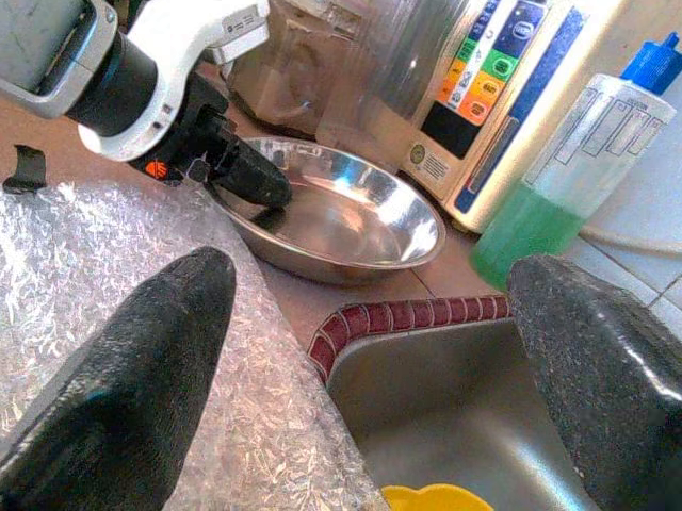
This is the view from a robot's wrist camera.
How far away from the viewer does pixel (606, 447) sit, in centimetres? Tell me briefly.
Looking through the camera, pixel (606, 447) is about 6.7 cm away.

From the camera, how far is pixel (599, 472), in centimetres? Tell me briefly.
The photo places pixel (599, 472) at a depth of 6.9 cm.

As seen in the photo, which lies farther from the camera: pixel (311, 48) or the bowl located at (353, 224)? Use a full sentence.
Depth comparison of pixel (311, 48) and the bowl located at (353, 224): the farther is pixel (311, 48).

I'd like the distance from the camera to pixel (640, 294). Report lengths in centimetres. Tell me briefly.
The photo places pixel (640, 294) at a depth of 43.0 cm.

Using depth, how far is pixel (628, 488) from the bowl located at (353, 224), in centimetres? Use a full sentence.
The direct distance between pixel (628, 488) and the bowl located at (353, 224) works out to 25.6 cm.

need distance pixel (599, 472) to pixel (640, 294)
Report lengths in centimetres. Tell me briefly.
Straight-line distance, pixel (599, 472) to pixel (640, 294): 44.5 cm.

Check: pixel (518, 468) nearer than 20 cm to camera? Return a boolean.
False

